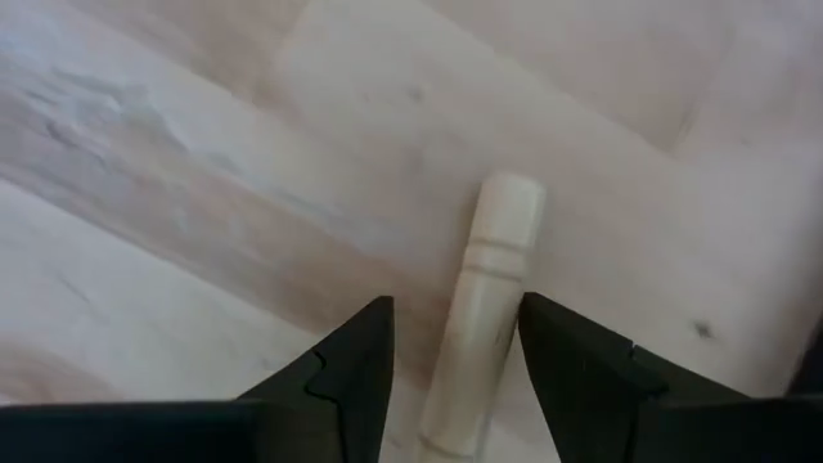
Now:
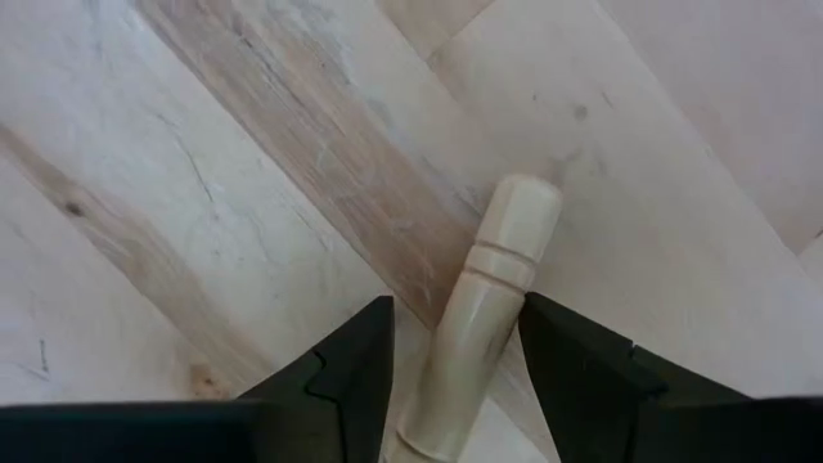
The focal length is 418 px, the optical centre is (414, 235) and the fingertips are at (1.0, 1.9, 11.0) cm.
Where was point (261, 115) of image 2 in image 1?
[109, 206]
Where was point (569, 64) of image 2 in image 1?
[388, 54]
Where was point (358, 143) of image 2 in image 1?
[213, 199]
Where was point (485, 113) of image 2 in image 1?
[325, 129]
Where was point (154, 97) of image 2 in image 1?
out of view
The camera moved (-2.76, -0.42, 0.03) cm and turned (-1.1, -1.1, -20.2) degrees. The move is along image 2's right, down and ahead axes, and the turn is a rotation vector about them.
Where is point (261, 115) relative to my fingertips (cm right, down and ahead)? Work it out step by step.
In image 1: (109, 206)
Lens distortion: small
Corrected for the turn = (109, 206) rotated by (1.1, 1.1, 20.2) degrees = (150, 97)
Parallax in x = 150 - 261 = -111 px
Pixels from centre = 150 - 414 = -264 px
Depth = (focal length * move right - pixels from centre * move ahead) / parallax = (418 * (-2.76) - (-264) * 0.03) / (-111) = (-1153.68 - (-7.92)) / (-111) = -1145.76 / (-111) = 10.3 cm
Right of the camera = (x - centre x) * depth / focal length = (261 - 414) * 10.3 / 418 = -3.8 cm
Down from the camera = (y - centre y) * depth / focal length = (115 - 235) * 10.3 / 418 = -3.0 cm
Offset = (right, down, depth) - fingertips = (-3.8, -3.0, 10.3) - (1.0, 1.9, 11.0) = (-4.8, -4.9, -0.7) cm
Between the fingers? no
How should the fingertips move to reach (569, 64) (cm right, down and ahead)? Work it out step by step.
In image 1: (388, 54)
Lens distortion: small
Corrected for the turn = (388, 54) rotated by (1.1, 1.1, 20.2) degrees = (462, 48)
Parallax in x = 462 - 569 = -107 px
Pixels from centre = 462 - 414 = 48 px
Depth = (focal length * move right - pixels from centre * move ahead) / parallax = (418 * (-2.76) - 48 * 0.03) / (-107) = (-1153.68 - 1.44) / (-107) = -1155.12 / (-107) = 10.8 cm
Right of the camera = (x - centre x) * depth / focal length = (569 - 414) * 10.8 / 418 = 4.0 cm
Down from the camera = (y - centre y) * depth / focal length = (64 - 235) * 10.8 / 418 = -4.4 cm
Offset = (right, down, depth) - fingertips = (4.0, -4.4, 10.8) - (1.0, 1.9, 11.0) = (3.0, -6.3, -0.2) cm
Between the fingers? no
